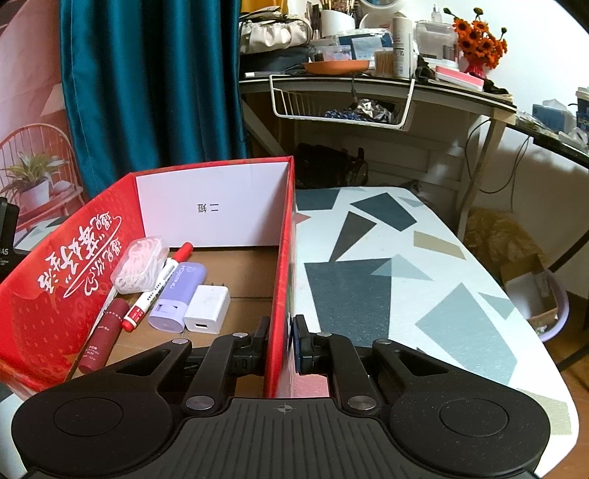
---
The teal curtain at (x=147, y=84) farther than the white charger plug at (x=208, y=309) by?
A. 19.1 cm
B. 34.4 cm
A
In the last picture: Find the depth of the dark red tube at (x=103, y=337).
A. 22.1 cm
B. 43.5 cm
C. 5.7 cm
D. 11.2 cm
A
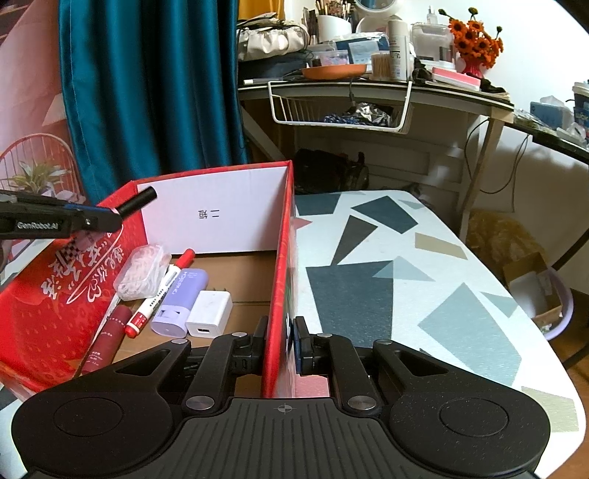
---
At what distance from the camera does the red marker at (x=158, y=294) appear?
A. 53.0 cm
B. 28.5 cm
B
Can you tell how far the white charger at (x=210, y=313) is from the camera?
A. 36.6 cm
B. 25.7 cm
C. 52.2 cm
B
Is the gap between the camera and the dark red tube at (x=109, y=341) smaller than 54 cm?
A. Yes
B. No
A
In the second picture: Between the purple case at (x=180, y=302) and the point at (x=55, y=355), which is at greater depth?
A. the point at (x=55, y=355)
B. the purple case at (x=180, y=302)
B
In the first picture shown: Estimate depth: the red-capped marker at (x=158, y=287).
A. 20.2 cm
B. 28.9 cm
B
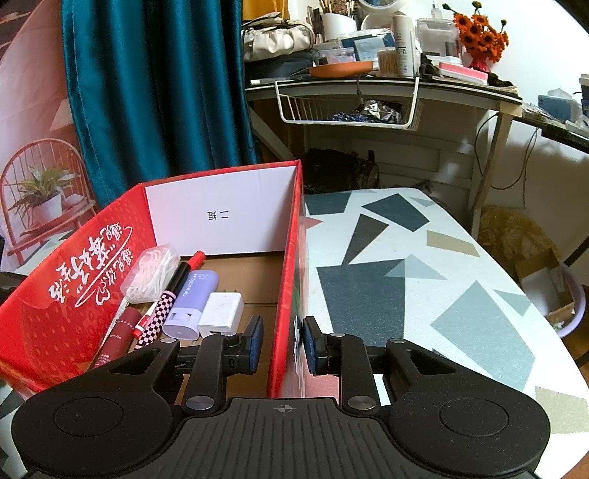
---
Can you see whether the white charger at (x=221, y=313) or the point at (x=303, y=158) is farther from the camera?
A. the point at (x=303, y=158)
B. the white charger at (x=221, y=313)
A
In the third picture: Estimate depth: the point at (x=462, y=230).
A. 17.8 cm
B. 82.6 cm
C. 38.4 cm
C
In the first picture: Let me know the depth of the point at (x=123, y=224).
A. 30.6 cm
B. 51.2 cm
A
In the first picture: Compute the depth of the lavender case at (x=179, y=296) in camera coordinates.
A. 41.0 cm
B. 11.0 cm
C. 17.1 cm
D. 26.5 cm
D
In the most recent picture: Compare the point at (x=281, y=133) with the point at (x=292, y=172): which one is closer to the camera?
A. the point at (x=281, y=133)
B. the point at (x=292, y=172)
B
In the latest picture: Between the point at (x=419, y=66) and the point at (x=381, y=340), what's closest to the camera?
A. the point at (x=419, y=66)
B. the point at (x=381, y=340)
B
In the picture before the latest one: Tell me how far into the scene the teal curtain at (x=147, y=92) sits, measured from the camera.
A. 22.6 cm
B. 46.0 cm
B
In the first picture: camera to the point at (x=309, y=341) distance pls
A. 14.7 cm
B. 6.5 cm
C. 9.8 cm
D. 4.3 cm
C
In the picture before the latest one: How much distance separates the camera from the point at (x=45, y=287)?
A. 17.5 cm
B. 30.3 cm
A
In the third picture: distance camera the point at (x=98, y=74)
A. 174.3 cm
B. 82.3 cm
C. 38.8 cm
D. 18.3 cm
C
